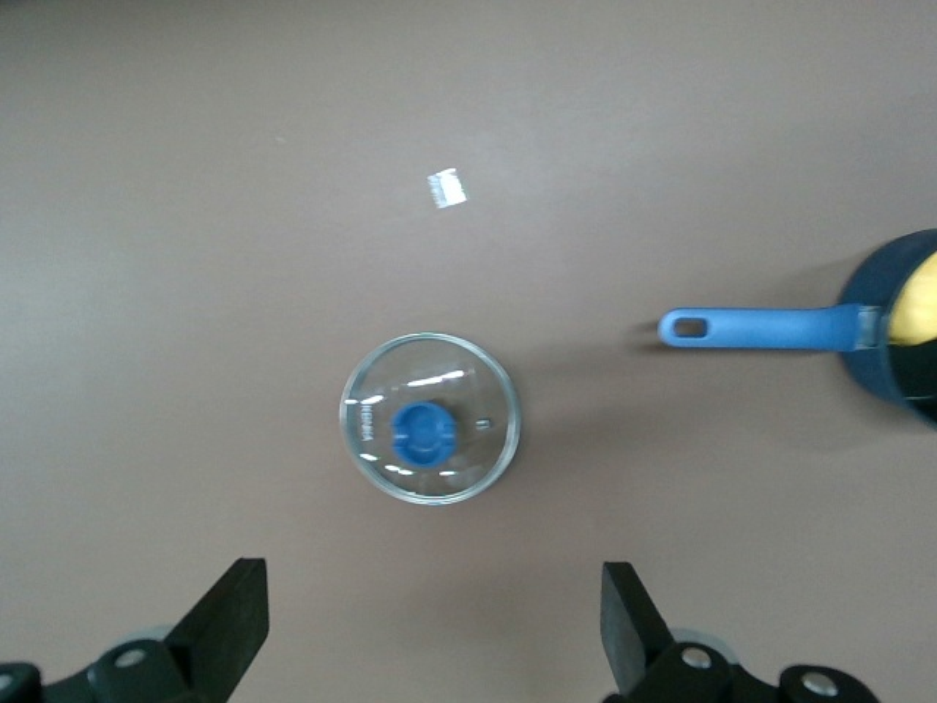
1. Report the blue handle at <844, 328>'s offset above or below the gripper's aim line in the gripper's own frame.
up: 6.1 cm
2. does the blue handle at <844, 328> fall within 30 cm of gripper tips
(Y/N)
N
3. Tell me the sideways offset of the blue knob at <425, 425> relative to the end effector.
left: 3.3 cm
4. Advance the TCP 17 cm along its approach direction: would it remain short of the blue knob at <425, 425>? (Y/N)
Y
